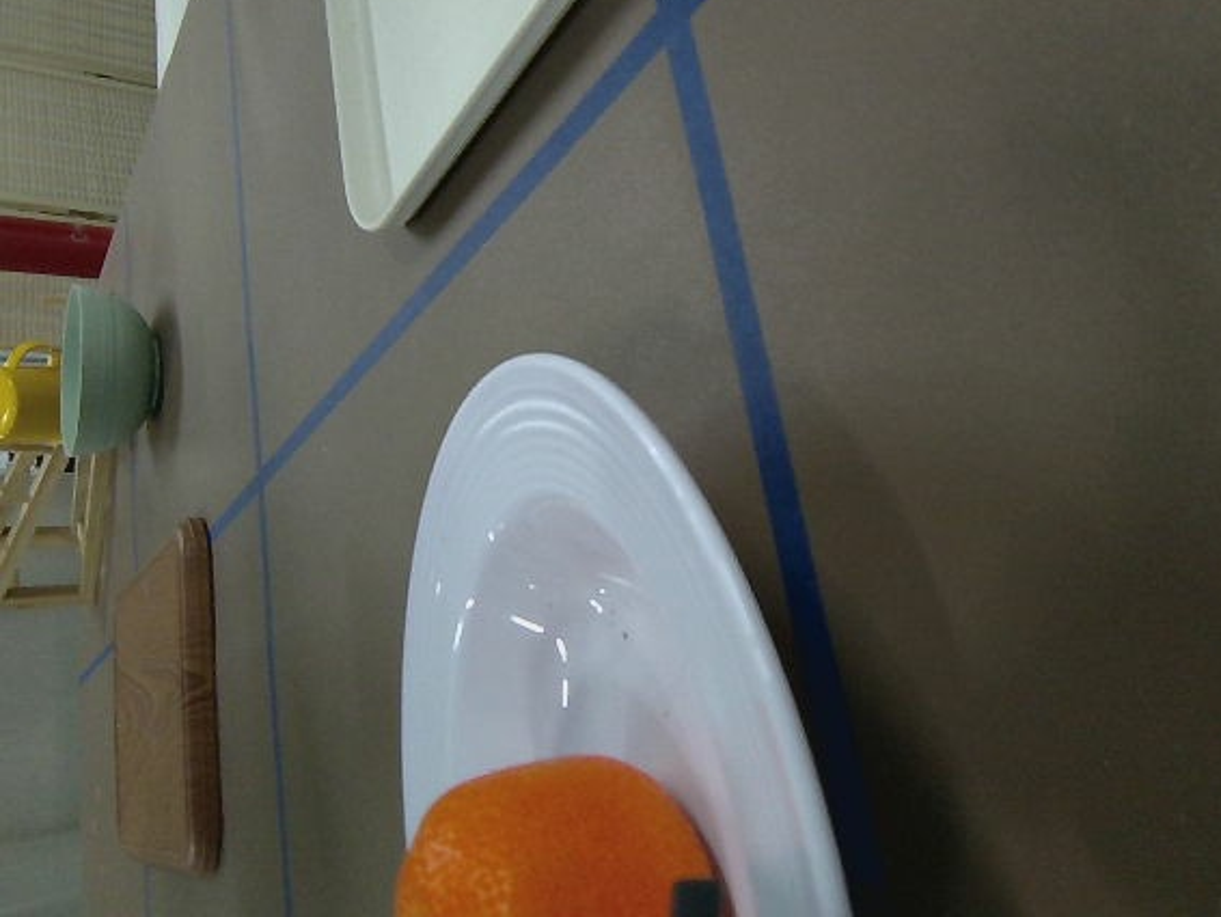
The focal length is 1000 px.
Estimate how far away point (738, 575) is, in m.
0.152
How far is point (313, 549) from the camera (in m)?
0.468
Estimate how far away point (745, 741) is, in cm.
14.7
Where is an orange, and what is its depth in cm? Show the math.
Location: (577, 836)
Edge pixels: (417, 837), (697, 837)
Size in the image = 697 - 417 = 280 px
Actual size ≈ 5.3 cm
Distance = focal length × actual size / size in the image = 1000 × 5.3 / 280 = 18.9 cm
